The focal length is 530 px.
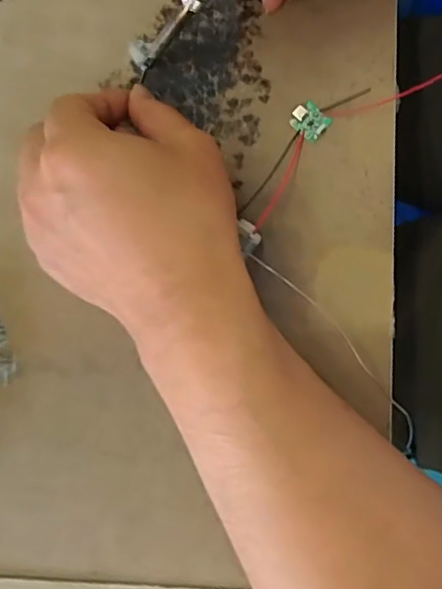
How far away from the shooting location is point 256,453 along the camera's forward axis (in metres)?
0.222

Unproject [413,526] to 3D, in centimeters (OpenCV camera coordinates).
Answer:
(7.6, 8.4, 22.3)

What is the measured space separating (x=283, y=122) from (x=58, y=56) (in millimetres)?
138

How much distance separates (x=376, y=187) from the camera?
27.5 centimetres

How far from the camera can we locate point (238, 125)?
0.950 feet

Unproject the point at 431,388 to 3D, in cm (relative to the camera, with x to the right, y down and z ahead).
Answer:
(16.6, 6.8, 42.1)

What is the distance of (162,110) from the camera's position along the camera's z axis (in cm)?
26.3

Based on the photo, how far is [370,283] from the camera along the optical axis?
0.922ft

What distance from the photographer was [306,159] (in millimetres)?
283

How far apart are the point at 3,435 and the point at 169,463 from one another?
86mm

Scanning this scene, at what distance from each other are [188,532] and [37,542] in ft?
0.238

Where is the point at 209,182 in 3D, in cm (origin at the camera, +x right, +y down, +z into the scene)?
(-0.4, -5.1, 23.1)

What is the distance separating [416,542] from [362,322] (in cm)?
9.8

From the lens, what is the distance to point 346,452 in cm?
22.5

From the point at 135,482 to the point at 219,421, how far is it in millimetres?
101

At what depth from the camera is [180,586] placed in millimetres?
304

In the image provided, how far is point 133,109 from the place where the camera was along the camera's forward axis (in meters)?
0.274
